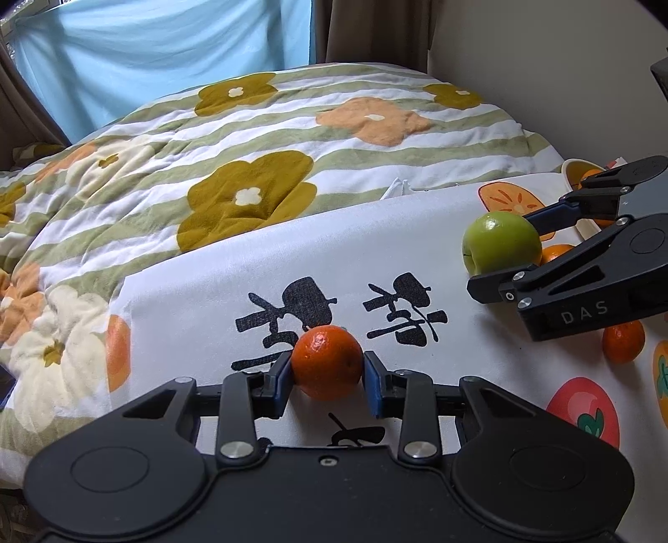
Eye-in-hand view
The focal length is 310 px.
Under 3 inches from the camera, the surface at column 539, row 217? Write 1 for yes and 0 for no.
0
Which of these two is further from the camera: the surface at column 492, row 443, the surface at column 117, row 82?
the surface at column 117, row 82
How far apart, point to point, are the surface at column 257, row 49 and the surface at column 244, row 283? Round it. Don't use digits.
fifty-five inches
Is the camera more than 27 inches away from the surface at column 265, row 34? Write 1 for yes and 0 for no.
1
how far between the surface at column 492, row 443 and the surface at column 117, row 82
Round it. Don't use digits.
sixty inches
Judging from the image, how far is the surface at column 539, row 217 from the surface at column 484, row 147? Round it. Don't use digits.
twenty-four inches
What distance separates the surface at column 484, row 147 from the camera? Round it. Don't use digits.
twenty-six inches
Estimate the distance from the camera to the surface at column 244, row 283. Round it. Don't use digits.
eight inches
